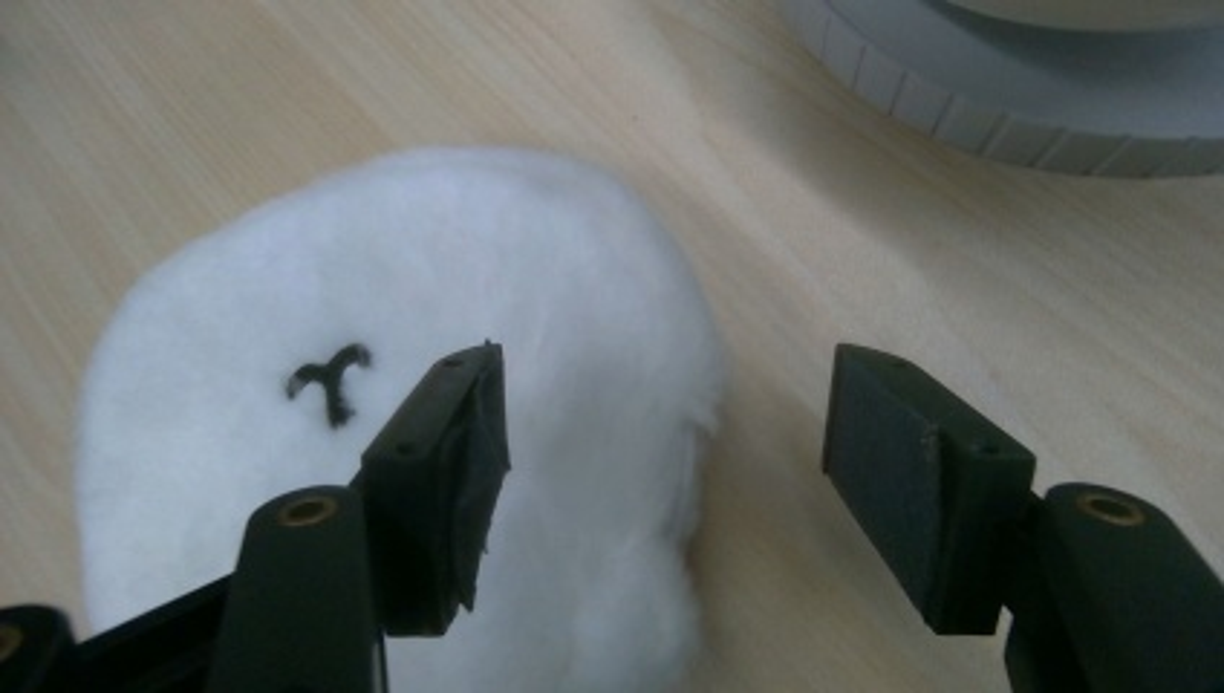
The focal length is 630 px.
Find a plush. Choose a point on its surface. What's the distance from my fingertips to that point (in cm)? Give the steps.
Where the fingertips would meet: at (660, 383), depth: about 11.2 cm
Plush: at (391, 290), depth: about 13.5 cm
Forward = object depth - fingertip depth = 13.5 - 11.2 = 2.3 cm
Right of the fingertips: about -5.6 cm
Down from the fingertips: about -1.9 cm
Distance = sqrt(forward^2 + right^2 + down^2) = sqrt(2.3^2 + (-5.6)^2 + (-1.9)^2) = 6.3 cm
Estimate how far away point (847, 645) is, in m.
0.13
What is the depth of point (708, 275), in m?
0.15
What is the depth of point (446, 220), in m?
0.14
